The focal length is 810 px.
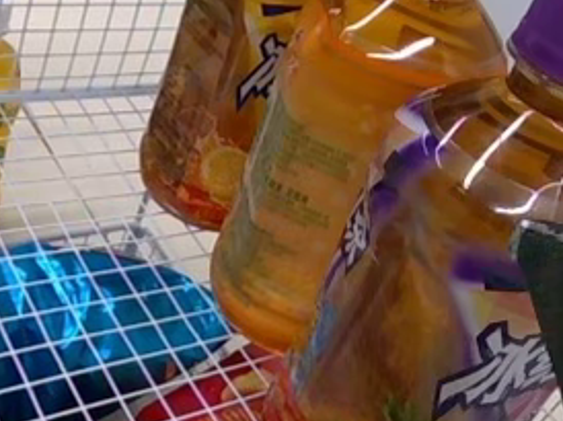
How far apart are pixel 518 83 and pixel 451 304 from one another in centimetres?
4.9

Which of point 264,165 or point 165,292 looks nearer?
point 264,165

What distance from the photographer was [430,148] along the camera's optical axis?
0.575ft

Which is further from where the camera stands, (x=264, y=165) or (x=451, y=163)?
(x=264, y=165)

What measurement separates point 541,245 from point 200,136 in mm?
193

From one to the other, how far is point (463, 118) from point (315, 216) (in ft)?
0.234

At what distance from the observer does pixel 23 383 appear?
293mm

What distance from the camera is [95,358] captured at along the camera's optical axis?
31.8 centimetres

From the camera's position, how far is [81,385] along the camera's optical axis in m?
0.314

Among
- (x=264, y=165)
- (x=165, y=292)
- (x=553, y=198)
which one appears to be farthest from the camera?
(x=165, y=292)

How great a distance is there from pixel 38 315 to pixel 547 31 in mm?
219

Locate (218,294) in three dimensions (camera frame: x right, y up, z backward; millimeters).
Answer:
(-21, -29, -273)

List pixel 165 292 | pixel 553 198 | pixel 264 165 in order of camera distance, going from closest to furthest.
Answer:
pixel 553 198
pixel 264 165
pixel 165 292

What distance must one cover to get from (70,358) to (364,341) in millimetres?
157

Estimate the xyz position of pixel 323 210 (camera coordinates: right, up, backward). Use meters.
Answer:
(0.012, 0.000, -0.235)

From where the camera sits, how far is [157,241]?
447mm

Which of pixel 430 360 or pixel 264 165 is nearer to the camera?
pixel 430 360

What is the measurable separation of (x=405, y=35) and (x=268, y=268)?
0.277 ft

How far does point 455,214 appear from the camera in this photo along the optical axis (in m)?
0.171

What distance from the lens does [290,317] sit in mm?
259

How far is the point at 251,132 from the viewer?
0.280 metres

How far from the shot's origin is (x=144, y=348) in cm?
32.9

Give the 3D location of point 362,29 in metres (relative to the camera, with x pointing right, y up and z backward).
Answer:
(0.021, 0.047, -0.211)
